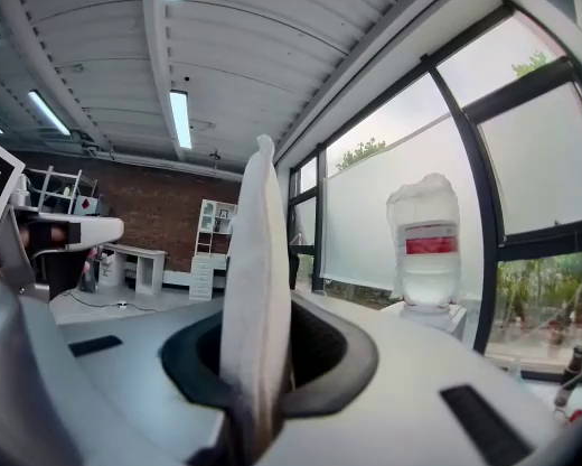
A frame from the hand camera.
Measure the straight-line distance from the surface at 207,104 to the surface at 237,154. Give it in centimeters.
135.4 cm.

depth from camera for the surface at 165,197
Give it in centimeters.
287.9 cm.

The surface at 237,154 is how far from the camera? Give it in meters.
3.054 m.

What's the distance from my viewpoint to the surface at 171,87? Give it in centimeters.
131.0 cm.

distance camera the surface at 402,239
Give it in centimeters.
59.7 cm.

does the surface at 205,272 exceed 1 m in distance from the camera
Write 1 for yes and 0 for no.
1

